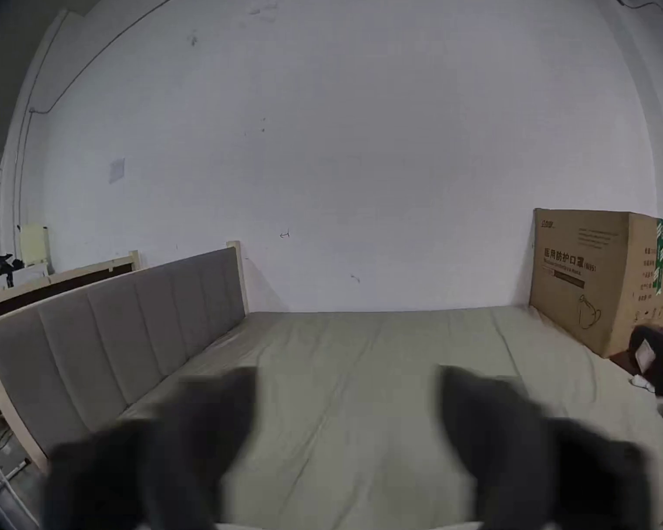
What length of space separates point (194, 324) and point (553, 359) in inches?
49.70

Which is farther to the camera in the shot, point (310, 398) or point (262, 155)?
point (262, 155)

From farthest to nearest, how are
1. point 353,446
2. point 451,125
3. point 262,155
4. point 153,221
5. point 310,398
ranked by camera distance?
point 153,221 > point 262,155 > point 451,125 > point 310,398 > point 353,446

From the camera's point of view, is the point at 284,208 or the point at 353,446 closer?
the point at 353,446

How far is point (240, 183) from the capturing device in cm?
117.3

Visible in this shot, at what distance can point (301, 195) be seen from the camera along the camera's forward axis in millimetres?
1127

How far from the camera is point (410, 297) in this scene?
1.124 m

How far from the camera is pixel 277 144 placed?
109.9 cm

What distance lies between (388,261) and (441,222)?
302mm

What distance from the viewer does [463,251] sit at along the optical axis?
103.5 cm

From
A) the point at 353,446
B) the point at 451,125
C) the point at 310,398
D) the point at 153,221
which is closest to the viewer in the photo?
the point at 353,446

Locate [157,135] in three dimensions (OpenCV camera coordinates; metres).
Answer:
(-1.150, -0.835, 1.221)

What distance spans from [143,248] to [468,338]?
1938 mm

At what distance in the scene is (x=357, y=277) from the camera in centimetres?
115.5

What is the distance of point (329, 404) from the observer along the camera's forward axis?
1.828 feet

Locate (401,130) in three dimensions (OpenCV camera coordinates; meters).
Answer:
(0.309, -0.610, 0.981)

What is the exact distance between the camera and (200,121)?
114.9 centimetres

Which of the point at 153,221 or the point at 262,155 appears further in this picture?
the point at 153,221

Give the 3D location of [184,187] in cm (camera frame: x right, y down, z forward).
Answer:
(-86.0, -44.7, 124.5)

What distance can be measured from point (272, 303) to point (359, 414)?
33.58 inches

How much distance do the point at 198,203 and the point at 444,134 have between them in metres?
1.316

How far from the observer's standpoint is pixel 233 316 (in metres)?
1.098

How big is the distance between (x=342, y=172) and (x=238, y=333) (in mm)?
844
